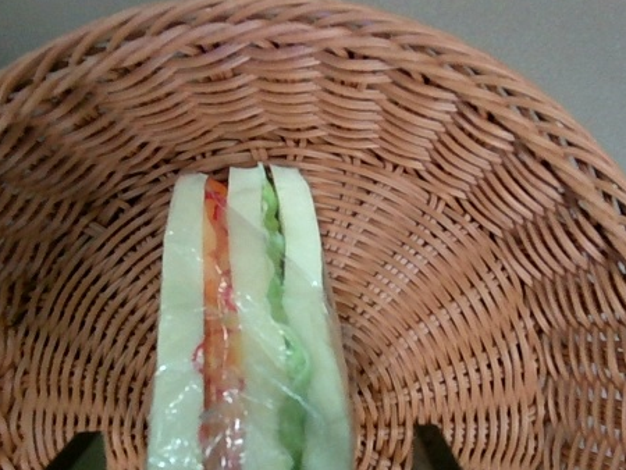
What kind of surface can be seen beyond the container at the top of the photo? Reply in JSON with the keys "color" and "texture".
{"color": "gray", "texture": "plain"}
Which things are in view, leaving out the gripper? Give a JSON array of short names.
["wrapped sandwich", "wicker basket"]
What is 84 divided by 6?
84 divided by 6 is 14.
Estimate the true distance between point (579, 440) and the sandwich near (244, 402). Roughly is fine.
approx. 14 cm
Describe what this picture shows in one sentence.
A sandwich in clear plastic wrap, with red, orange and green filling between slices of white bread, lies in a round brown wicker basket.
